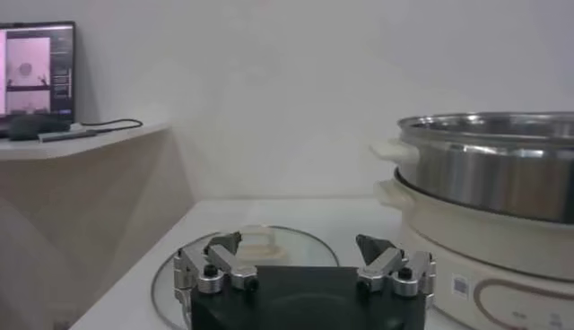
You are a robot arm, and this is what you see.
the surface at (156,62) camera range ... 28.9 inches.
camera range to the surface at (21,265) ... 35.5 inches.
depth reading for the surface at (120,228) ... 33.0 inches.
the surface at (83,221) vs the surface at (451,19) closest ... The surface at (451,19).
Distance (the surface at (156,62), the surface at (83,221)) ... 19.7 inches.
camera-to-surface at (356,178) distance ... 29.2 inches.
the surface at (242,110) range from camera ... 29.0 inches.
